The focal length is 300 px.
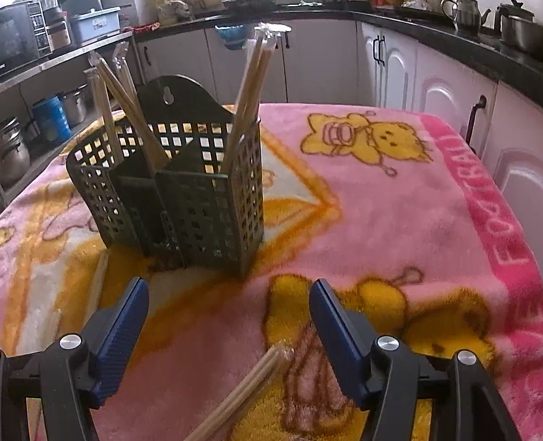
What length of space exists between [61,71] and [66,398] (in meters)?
1.86

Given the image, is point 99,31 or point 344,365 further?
point 99,31

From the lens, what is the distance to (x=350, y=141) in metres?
0.44

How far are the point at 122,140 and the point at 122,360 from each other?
0.898 ft

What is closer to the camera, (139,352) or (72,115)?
(139,352)

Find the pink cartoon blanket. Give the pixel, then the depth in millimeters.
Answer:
(376, 207), 320 millimeters

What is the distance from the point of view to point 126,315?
0.09 metres

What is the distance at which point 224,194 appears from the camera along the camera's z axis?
0.20m

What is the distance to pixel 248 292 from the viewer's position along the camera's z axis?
9.62 inches

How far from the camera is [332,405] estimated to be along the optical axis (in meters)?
0.17

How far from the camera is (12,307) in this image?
0.22 meters

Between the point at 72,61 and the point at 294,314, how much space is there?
74.69 inches

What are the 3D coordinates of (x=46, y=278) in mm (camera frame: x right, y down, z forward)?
(-252, 70, 259)

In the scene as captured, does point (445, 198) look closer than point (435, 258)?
No

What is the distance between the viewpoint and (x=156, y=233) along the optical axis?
0.872 feet

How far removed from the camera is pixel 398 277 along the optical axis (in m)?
0.25

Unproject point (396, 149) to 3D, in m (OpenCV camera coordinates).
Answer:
(0.196, -0.105, 0.416)

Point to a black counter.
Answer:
(472, 39)

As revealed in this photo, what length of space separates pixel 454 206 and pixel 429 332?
0.18 metres
